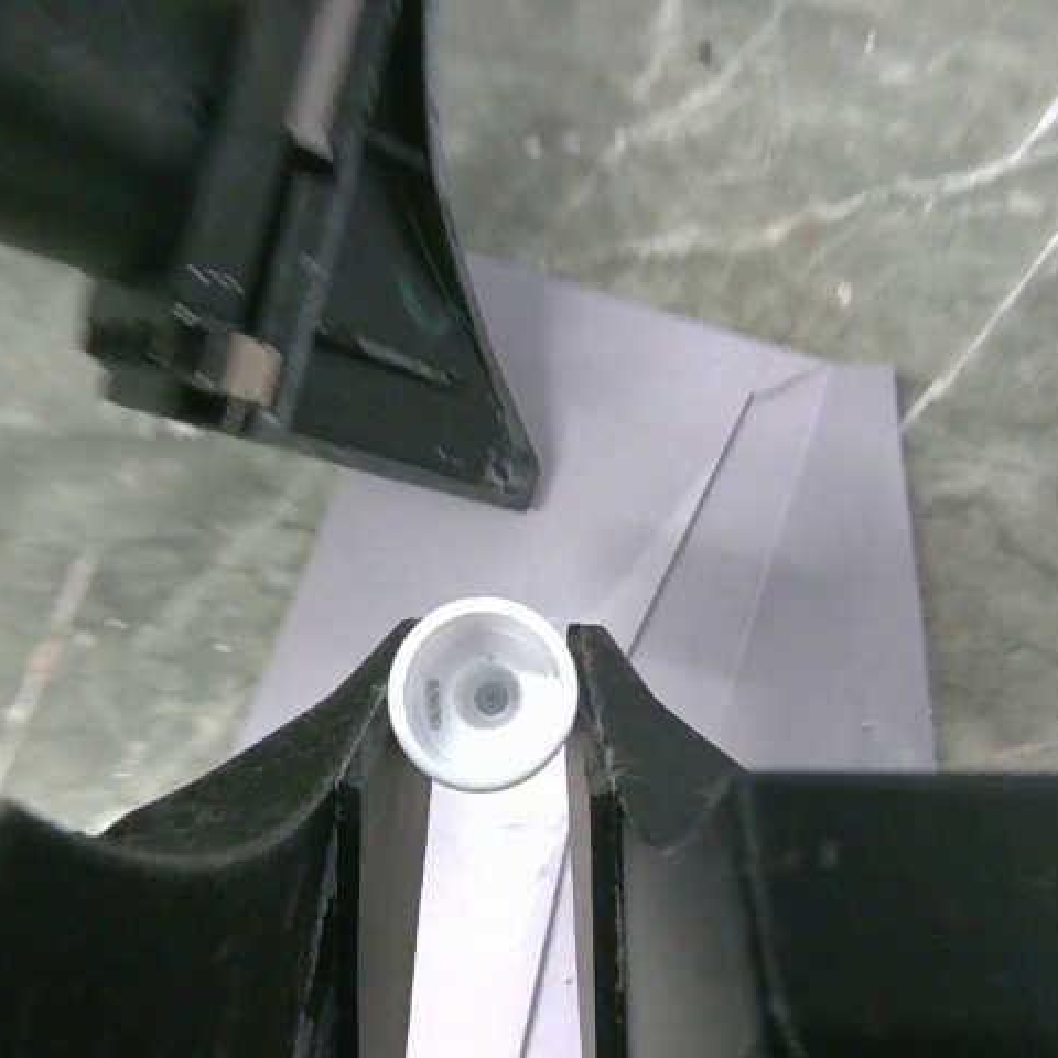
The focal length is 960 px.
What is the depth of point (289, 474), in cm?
25.1
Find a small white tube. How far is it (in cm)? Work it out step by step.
Location: (483, 673)
Opposite edges: (481, 598), (481, 790)
Size in the image = 790 - 598 = 192 px
True size ≈ 2.2 cm
Depth = focal length * true size / size in the image = 960 * 2.2 / 192 = 11.0 cm
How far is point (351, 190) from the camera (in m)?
0.168
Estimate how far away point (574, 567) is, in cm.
23.9
